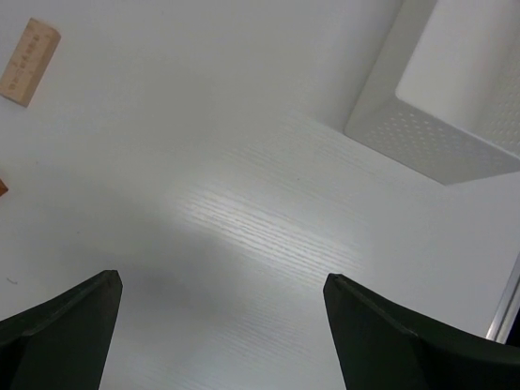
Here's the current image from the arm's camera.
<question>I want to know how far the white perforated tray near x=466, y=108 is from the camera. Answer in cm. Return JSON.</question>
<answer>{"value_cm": 36.2}</answer>
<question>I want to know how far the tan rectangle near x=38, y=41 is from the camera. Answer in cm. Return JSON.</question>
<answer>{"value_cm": 33.0}</answer>
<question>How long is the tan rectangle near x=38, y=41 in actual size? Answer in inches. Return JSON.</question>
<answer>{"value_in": 3.0}</answer>
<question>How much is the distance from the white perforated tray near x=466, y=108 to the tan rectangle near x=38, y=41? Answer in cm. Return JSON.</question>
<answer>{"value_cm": 41.2}</answer>
